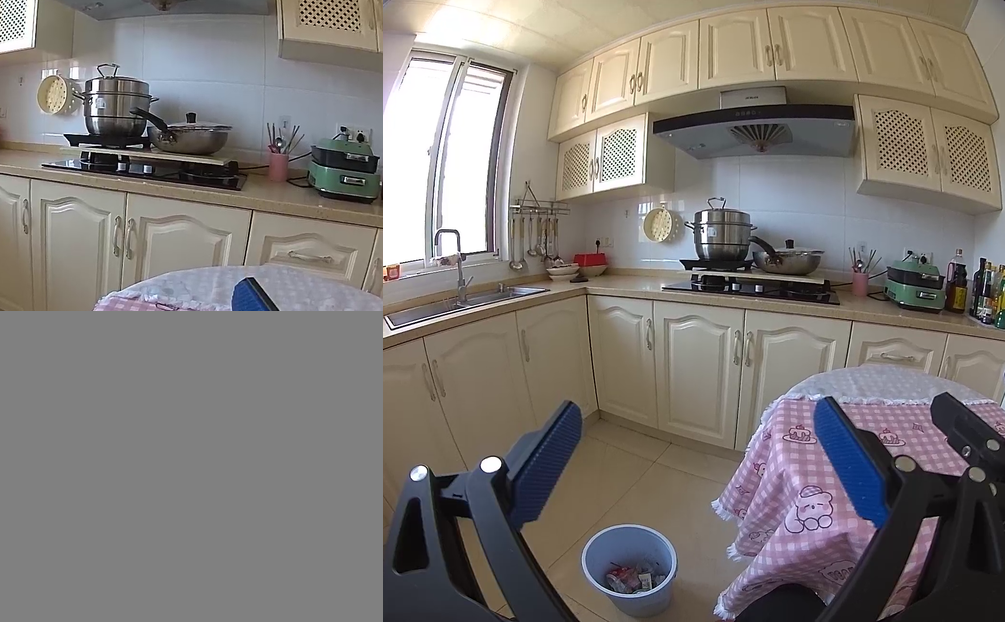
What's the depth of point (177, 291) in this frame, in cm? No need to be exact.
53
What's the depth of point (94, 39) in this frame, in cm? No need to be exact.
170
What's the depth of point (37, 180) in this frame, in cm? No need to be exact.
117
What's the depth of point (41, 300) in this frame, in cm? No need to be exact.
121
